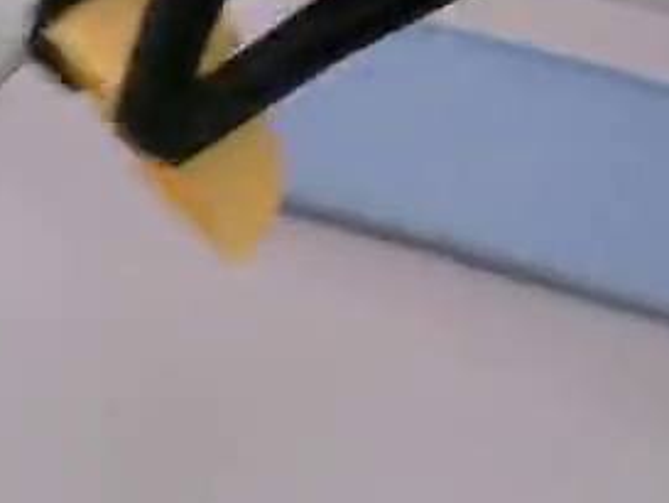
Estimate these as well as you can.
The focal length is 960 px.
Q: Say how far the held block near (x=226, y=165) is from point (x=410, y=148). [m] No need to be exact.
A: 0.47 meters
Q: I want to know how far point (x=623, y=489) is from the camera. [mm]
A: 459 millimeters
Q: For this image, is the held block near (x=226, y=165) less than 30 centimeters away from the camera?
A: yes
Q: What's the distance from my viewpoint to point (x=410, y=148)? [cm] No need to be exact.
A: 64 centimeters
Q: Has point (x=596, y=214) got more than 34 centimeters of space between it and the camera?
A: yes
